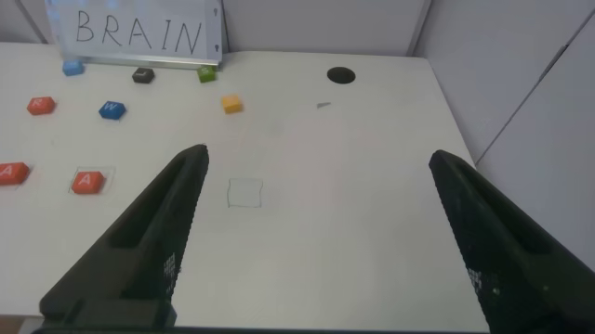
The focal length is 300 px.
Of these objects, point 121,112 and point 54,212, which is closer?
point 54,212

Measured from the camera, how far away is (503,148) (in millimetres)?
447

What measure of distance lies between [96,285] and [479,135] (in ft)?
1.86

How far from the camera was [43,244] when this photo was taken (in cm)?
37.8

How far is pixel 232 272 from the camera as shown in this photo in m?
0.36

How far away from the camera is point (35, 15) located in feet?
2.02

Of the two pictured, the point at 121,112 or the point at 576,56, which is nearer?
the point at 576,56

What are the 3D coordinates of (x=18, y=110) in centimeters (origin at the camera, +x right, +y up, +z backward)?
(-48.9, 10.5, -52.7)

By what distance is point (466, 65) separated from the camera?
536 mm

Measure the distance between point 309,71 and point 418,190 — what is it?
1.091 feet

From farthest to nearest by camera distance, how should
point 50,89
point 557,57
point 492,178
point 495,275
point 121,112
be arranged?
point 50,89 → point 121,112 → point 492,178 → point 557,57 → point 495,275

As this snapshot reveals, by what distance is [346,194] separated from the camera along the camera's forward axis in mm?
440

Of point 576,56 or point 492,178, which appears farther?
point 492,178

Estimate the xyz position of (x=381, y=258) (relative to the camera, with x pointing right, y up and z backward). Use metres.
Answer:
(0.110, -0.112, -0.382)

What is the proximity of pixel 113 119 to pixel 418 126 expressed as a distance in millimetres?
534

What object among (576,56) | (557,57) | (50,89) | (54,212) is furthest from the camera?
(50,89)

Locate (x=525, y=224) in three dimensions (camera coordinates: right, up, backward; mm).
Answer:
(65, -15, -84)

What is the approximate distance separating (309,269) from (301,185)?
0.418ft

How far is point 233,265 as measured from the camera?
370mm

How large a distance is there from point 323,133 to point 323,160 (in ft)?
0.20

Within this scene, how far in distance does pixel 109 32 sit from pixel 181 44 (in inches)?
5.81

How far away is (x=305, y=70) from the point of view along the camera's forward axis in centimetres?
62.8

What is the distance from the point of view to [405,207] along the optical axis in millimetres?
429
